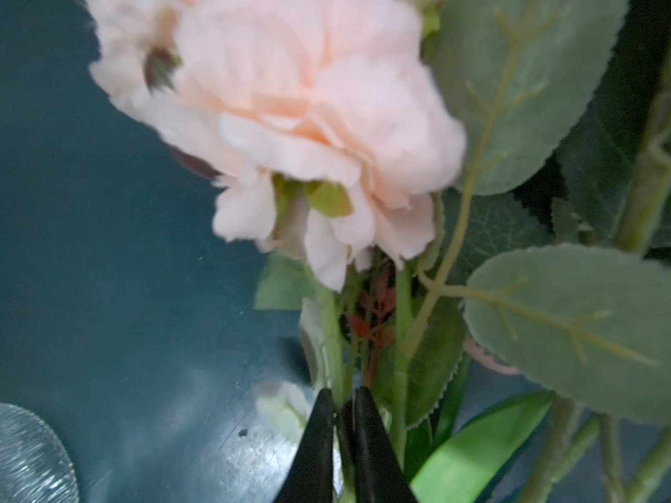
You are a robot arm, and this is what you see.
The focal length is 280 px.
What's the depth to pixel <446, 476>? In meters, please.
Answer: 0.095 m
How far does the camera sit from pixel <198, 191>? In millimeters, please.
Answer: 132 mm
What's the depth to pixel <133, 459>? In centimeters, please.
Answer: 14.2 cm
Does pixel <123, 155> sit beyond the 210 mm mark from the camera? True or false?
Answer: false
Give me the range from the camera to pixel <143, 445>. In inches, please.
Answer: 5.5 in
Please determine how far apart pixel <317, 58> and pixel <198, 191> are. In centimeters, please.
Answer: 10.2 cm
